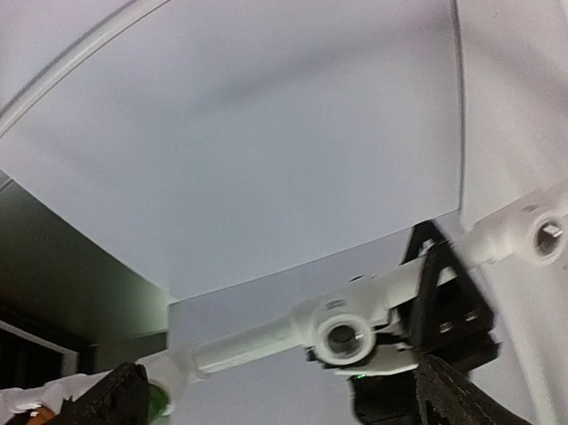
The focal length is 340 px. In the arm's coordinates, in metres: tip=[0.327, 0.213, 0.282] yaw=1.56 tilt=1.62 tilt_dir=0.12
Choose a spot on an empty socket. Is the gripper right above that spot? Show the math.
Empty socket: pixel (342, 338)
Going straight down, the gripper lands: right of the picture
Gap right in the picture ≈ 0.112 m (measured in the arm's xy plane; from this camera angle, the point appears left of the landing spot)
Gap up in the picture ≈ -0.085 m
Picture right, in the arm's axes = (cos(yaw), sin(yaw)) = (cos(1.56), sin(1.56)) = (0.011, 1.000)
Picture up, in the arm's axes = (-sin(yaw), cos(yaw)) = (-1.000, 0.011)
Move = gap right · picture right + gap up · picture up = 0.112 · (0.011, 1.000) + (-0.085) · (-1.000, 0.011) = (0.086, 0.111) m
Target = tip + move = (0.327, 0.213) + (0.086, 0.111) = (0.413, 0.324) m
Distance to move = √(0.086² + 0.111²) = 0.140 m
Lined up (within 0.02 m)? 0.140 ≥ 0.02, so no
